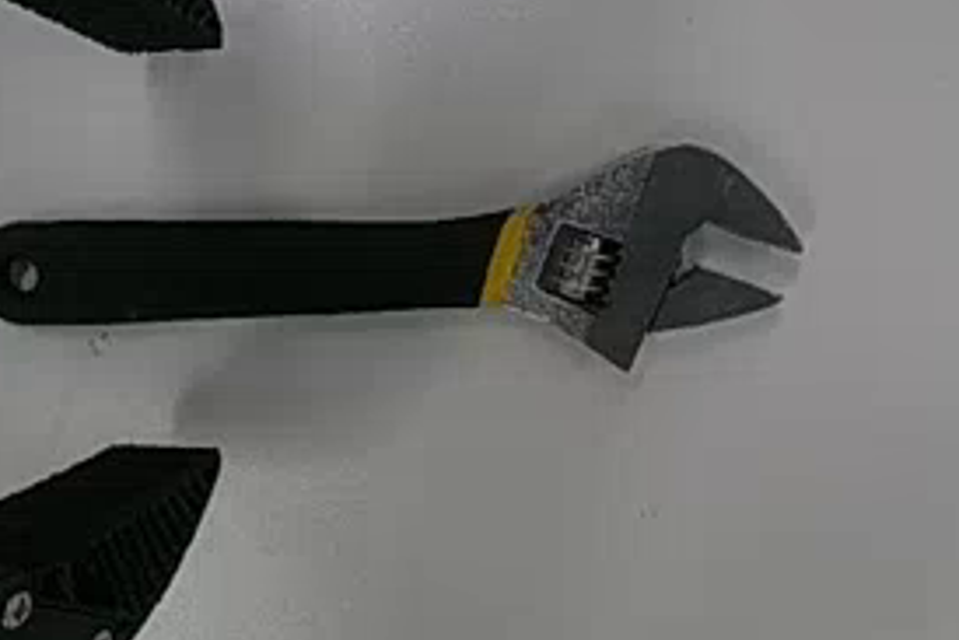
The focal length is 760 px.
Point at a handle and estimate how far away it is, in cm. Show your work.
Position in the image: (64, 274)
Endpoints: (244, 222), (246, 316)
Size in pixels = sqrt((246 - 244)**2 + (316 - 222)**2) = 94 px
True size ~ 2.2 cm
Distance = focal length * true size / size in pixels = 760 * 2.2 / 94 = 17.8 cm
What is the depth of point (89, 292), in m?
0.18
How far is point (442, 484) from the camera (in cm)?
18.2
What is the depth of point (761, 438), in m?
0.17
